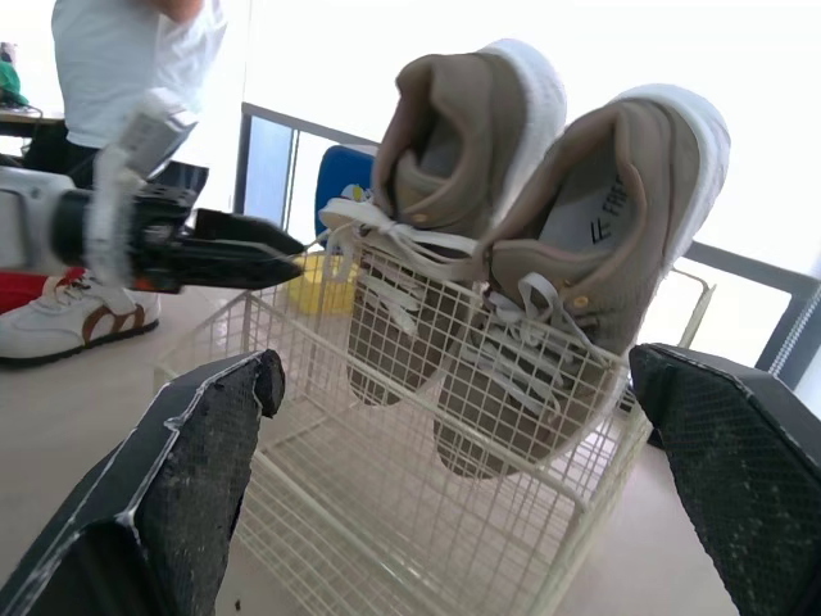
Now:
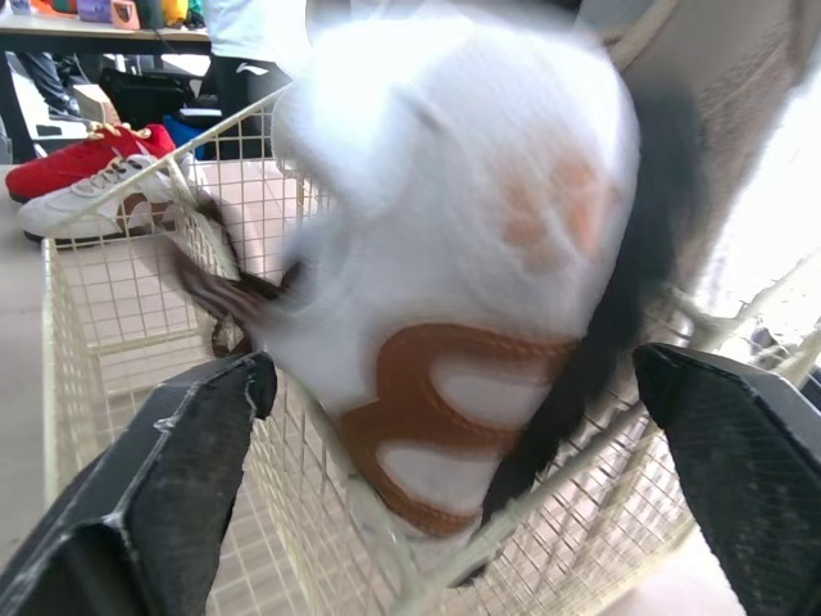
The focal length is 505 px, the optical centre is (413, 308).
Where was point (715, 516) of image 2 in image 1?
on the gripper
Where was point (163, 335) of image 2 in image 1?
hidden
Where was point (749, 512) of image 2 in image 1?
on the gripper
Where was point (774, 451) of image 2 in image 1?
on the gripper
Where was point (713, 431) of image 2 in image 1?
on the gripper
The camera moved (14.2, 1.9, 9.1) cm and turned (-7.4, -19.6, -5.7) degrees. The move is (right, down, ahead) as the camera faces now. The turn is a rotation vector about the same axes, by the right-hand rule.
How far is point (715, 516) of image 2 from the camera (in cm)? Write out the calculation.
In image 1: it moves with the camera, so can't triangulate
Depth ≈ 7.6 cm
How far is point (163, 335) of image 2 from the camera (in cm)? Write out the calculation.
In image 1: hidden, so can't triangulate
Depth ≈ 35.8 cm
